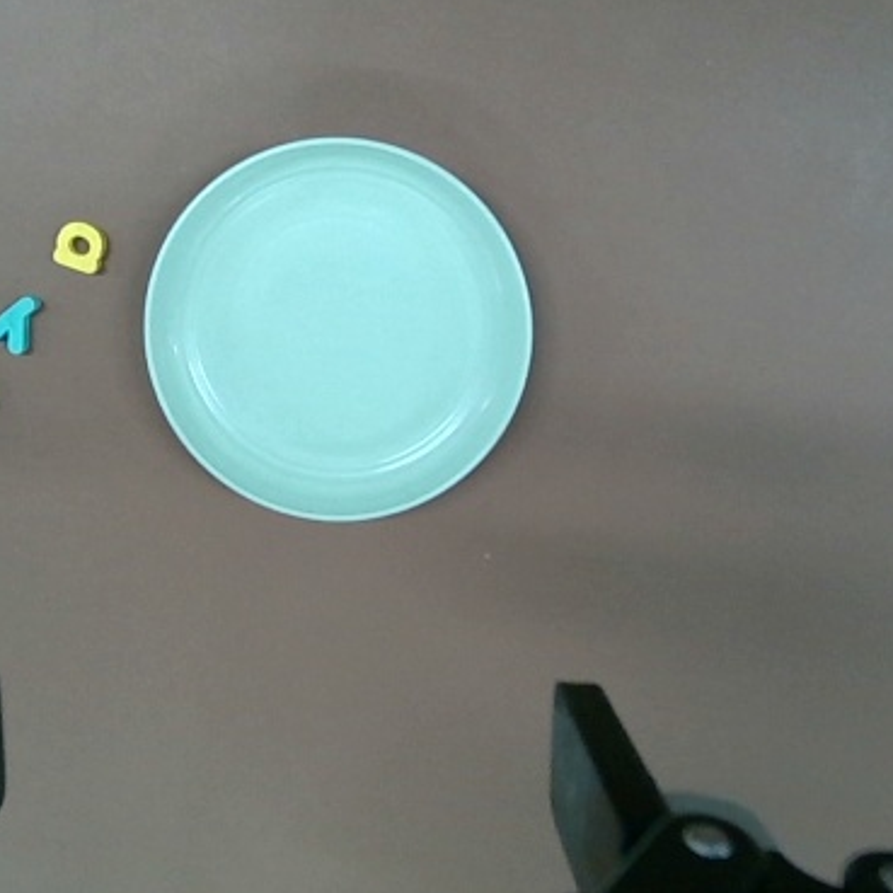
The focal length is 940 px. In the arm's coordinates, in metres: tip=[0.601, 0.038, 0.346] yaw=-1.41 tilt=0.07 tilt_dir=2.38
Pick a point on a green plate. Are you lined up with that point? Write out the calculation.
Green plate: pixel (335, 325)
Going straight down, the gripper lands at: (358, 371)
Offset right in the image ≈ -0.011 m
Offset up in the image ≈ 0.024 m
Image right, in the arm's axes = (cos(yaw), sin(yaw)) = (cos(-1.41), sin(-1.41)) = (0.160, -0.987)
Image up, in the arm's axes = (-sin(yaw), cos(yaw)) = (0.987, 0.160)
Move = offset right × image right + offset up × image up = -0.011 × (0.160, -0.987) + 0.024 × (0.987, 0.160) = (0.022, 0.015) m
New position = tip + move = (0.601, 0.038) + (0.022, 0.015) = (0.623, 0.053) m
Length of the move = √(0.022² + 0.015²) = 0.027 m
Lined up (within 0.02 m)? 0.027 ≥ 0.02, so no
